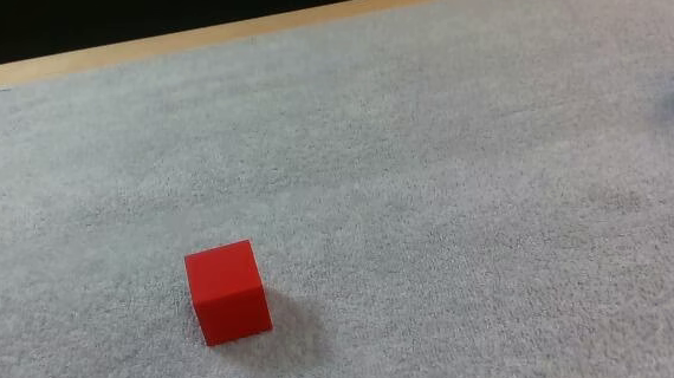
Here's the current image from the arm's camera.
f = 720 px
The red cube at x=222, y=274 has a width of 37 millimeters.
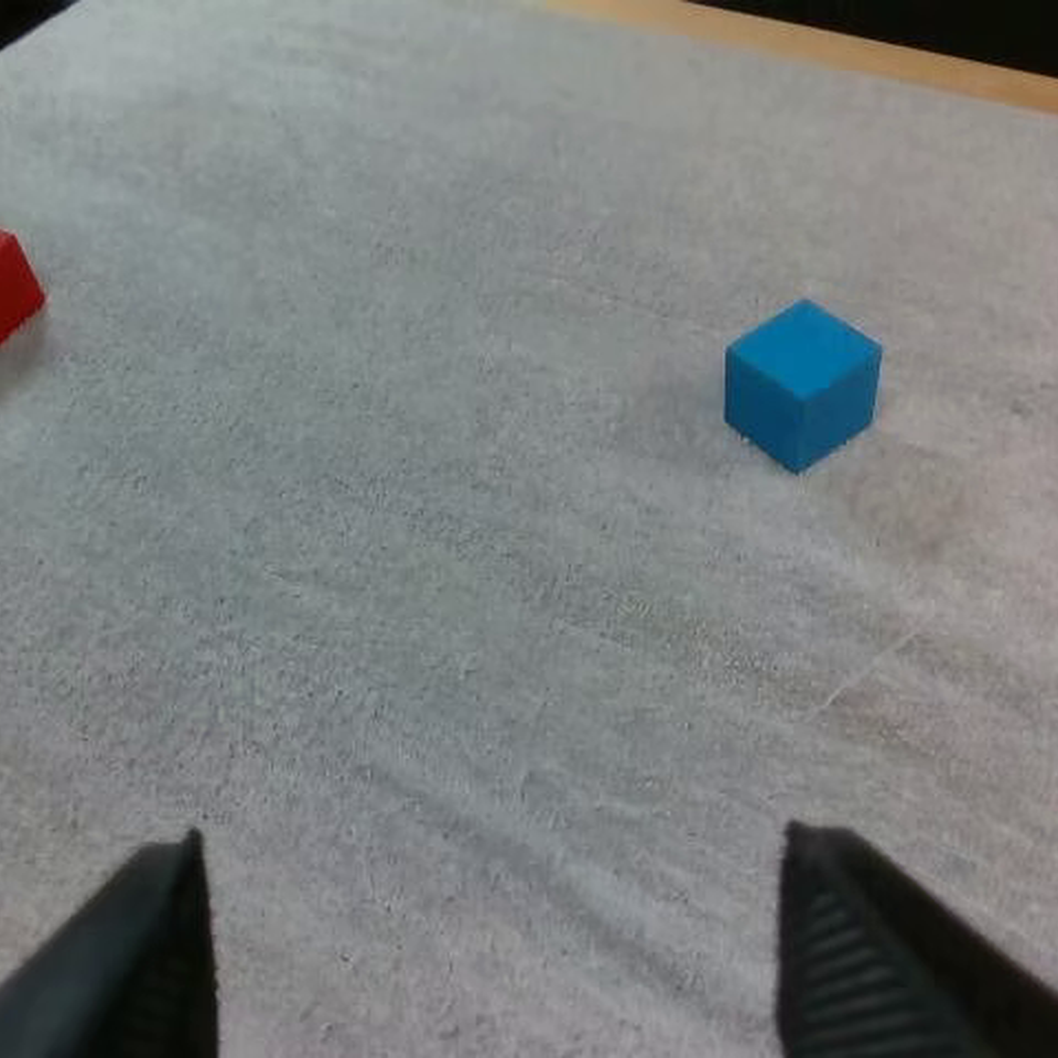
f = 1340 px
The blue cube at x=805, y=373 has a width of 59 millimeters.
